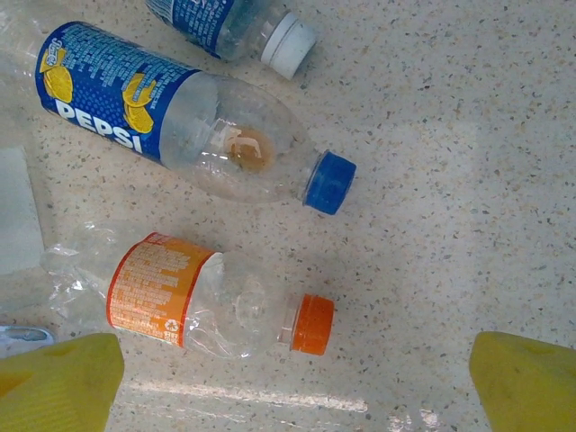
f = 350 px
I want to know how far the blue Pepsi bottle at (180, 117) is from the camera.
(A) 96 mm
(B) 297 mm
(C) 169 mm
C
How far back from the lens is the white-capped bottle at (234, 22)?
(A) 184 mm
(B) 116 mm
A
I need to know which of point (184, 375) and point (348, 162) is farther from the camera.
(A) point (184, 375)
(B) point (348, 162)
A
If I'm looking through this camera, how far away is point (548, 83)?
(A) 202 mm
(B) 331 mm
A
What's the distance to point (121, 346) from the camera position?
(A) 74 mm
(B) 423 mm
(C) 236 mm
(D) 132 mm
C
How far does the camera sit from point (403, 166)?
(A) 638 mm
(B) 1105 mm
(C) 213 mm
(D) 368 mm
C
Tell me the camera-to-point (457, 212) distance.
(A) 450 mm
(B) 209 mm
B
